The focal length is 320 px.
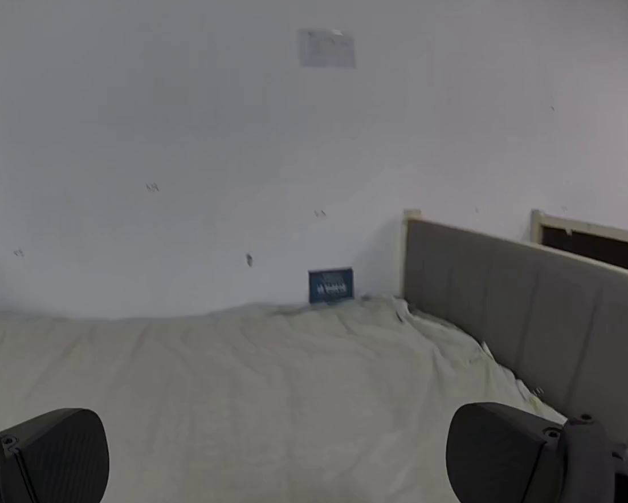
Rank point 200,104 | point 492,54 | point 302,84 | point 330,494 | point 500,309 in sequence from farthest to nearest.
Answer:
point 492,54, point 302,84, point 200,104, point 500,309, point 330,494

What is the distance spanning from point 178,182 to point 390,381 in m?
0.934

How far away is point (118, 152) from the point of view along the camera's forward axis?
0.994m

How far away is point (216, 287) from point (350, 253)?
533mm

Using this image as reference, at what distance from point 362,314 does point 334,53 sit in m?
0.973

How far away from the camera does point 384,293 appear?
52.41 inches

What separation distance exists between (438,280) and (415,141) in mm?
605

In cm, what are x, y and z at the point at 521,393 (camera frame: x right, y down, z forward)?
(43.3, 28.8, 54.3)

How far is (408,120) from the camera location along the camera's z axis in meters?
1.221

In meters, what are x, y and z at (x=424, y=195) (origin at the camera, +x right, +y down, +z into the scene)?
(0.466, -0.232, 1.299)

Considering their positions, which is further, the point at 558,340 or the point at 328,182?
the point at 328,182

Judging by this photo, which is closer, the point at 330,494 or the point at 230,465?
the point at 330,494

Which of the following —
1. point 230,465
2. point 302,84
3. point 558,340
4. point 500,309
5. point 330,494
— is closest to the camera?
point 330,494

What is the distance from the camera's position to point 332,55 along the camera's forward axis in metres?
1.103

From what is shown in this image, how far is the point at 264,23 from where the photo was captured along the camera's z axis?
1018 mm

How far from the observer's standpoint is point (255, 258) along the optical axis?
1187 millimetres

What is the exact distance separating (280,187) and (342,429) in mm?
854

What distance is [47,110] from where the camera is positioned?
880 mm

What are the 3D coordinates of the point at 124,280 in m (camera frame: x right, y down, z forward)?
(-0.714, 0.110, 1.083)

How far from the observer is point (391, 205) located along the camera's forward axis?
1271 millimetres

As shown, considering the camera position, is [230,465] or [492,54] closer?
[230,465]

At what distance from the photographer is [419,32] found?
1.156m

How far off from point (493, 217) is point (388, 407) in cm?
117.7
